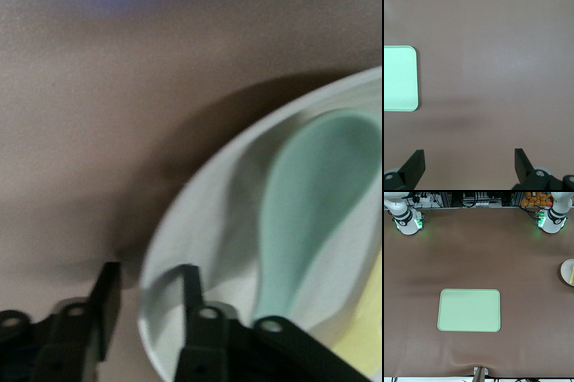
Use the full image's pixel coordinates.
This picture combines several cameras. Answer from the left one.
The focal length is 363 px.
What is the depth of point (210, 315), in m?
0.117
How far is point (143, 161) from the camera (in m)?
0.136
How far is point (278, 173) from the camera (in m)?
0.130
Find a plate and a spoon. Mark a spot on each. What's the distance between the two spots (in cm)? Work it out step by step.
Plate: at (216, 242), depth ≈ 14.5 cm
Spoon: at (310, 204), depth ≈ 13.8 cm
Difference in the image plane ≈ 3.8 cm
Depth difference = 14.5 - 13.8 = 0.7 cm
Distance = sqrt(difference in the image plane^2 + depth difference^2) = sqrt(3.8^2 + 0.7^2) = 3.9 cm
